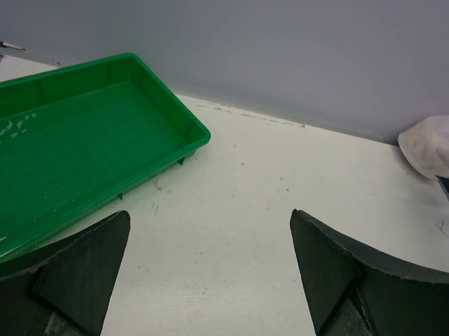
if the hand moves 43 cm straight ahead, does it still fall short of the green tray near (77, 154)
No
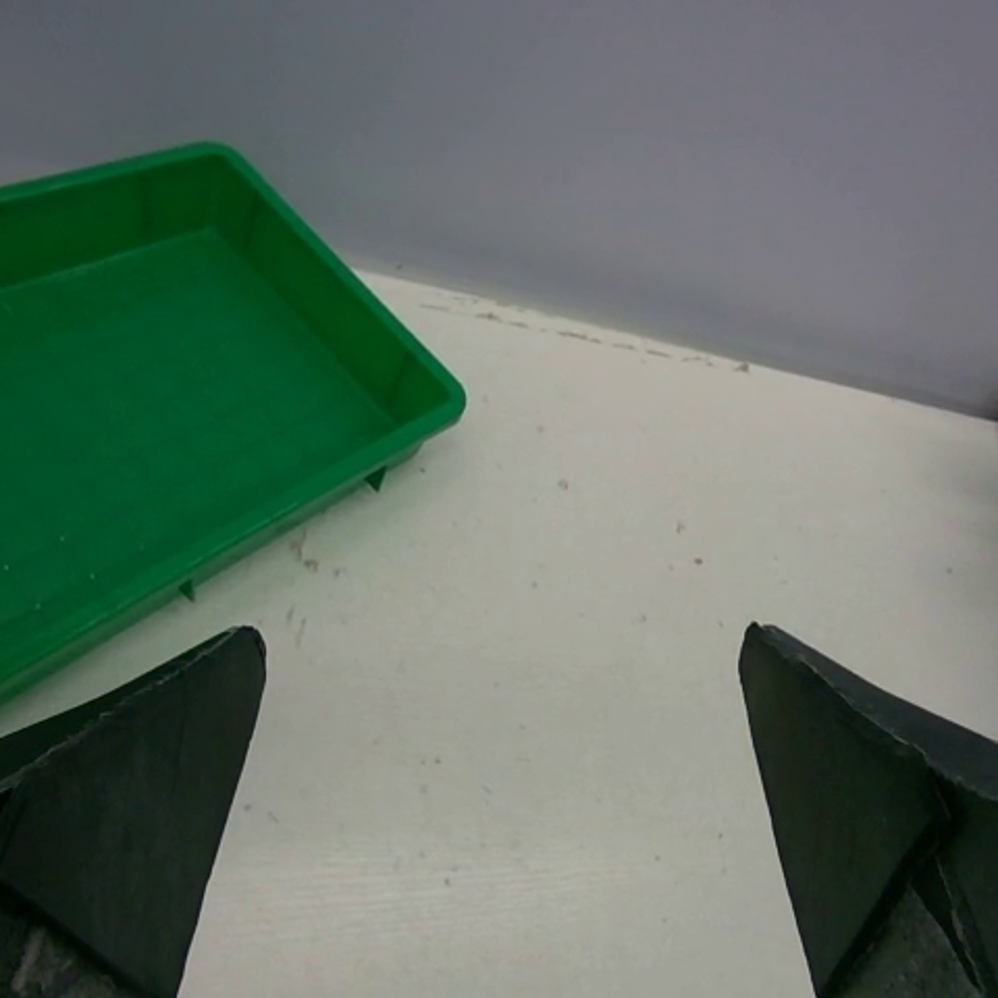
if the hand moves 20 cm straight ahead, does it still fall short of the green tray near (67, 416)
Yes
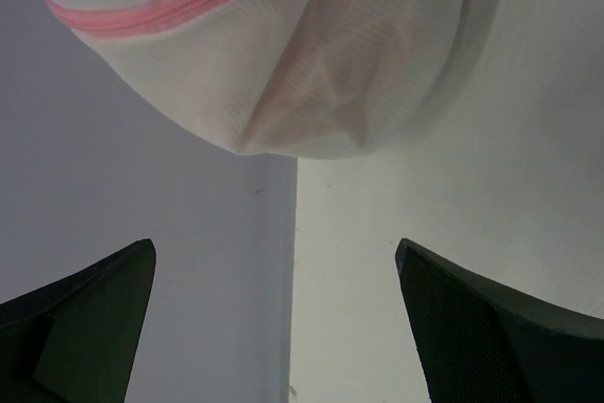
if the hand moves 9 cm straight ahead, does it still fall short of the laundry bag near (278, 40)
No
